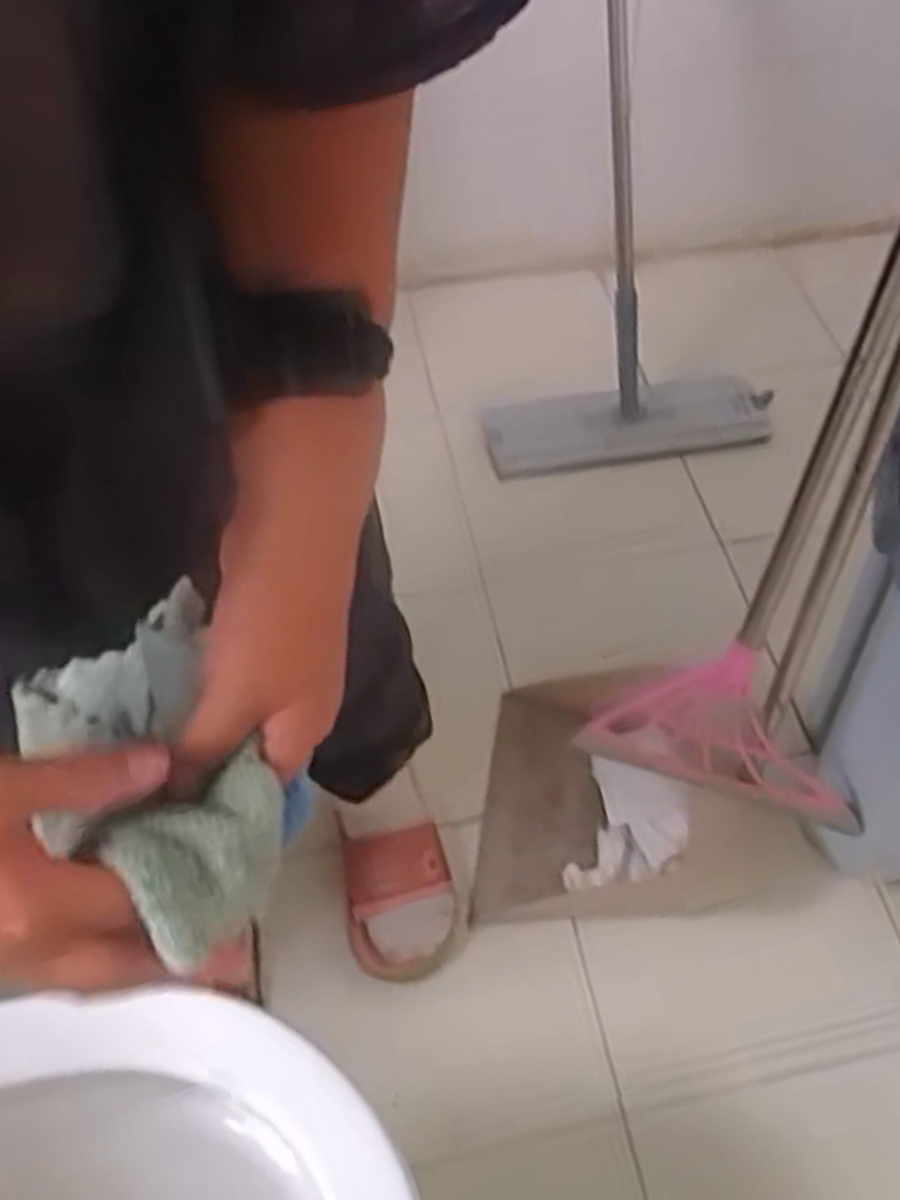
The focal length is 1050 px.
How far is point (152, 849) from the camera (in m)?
0.381
